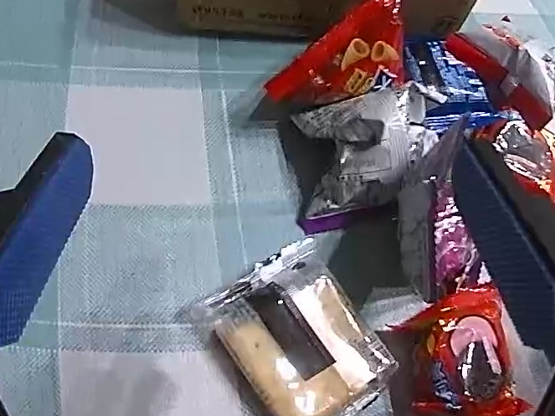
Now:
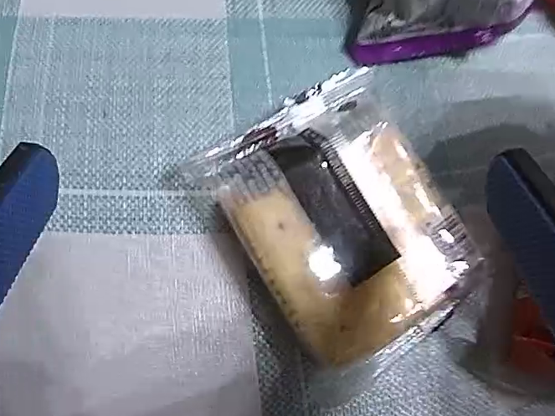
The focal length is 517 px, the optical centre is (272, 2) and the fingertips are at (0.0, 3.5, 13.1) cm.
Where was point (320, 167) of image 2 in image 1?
[281, 308]
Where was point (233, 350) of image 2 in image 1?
out of view
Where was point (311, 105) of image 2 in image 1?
[274, 265]
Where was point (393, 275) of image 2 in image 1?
[332, 374]
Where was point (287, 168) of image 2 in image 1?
[259, 309]
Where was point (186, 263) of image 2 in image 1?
[193, 369]
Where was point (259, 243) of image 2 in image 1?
[242, 355]
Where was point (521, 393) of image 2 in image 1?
out of view
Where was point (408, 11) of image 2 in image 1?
[341, 198]
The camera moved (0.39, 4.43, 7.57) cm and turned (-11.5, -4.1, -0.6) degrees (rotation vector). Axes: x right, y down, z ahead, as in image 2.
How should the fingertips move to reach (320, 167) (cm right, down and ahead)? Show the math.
Match in image 1: (281, 308)
Lens distortion: too large to triangulate
Estimated depth ≈ 14.2 cm
Right of the camera ≈ 1.4 cm
Down from the camera ≈ 4.7 cm
From the fingertips = (right, down, depth) − fingertips = (1.4, 4.7, 14.2) − (0.0, 3.5, 13.1) = (1.4, 1.2, 1.1) cm
Between the fingers? maybe
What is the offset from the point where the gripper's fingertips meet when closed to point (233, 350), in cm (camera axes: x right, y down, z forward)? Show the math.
Match in image 1: out of view, so can't triangulate
Estimated depth ≈ 11.9 cm
Right of the camera ≈ -1.1 cm
Down from the camera ≈ 9.6 cm
From the fingertips = (right, down, depth) − fingertips = (-1.1, 9.6, 11.9) − (0.0, 3.5, 13.1) = (-1.1, 6.1, -1.2) cm
Between the fingers? no
